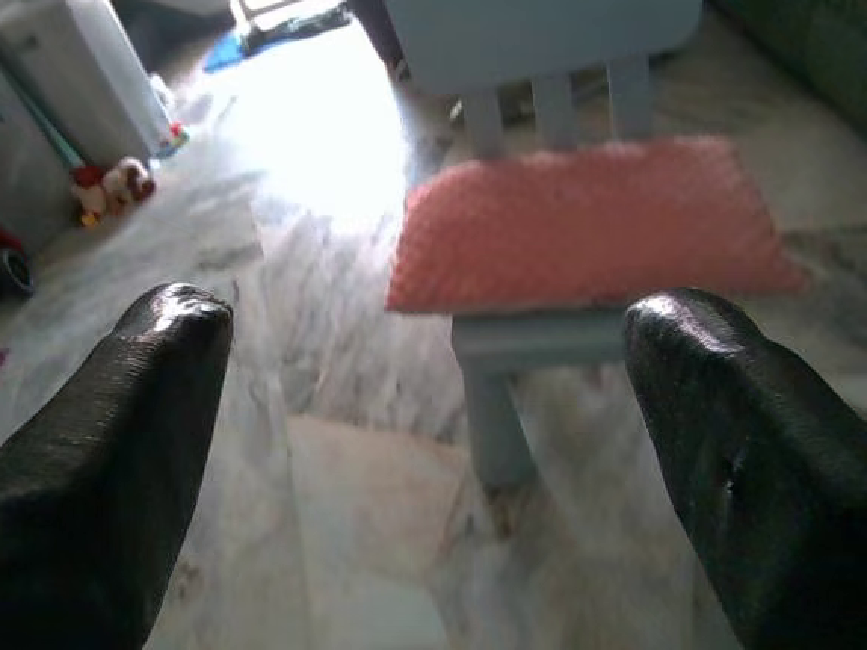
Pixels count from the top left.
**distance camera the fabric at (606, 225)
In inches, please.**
26.0 inches

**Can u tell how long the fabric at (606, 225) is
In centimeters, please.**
39.5 centimeters

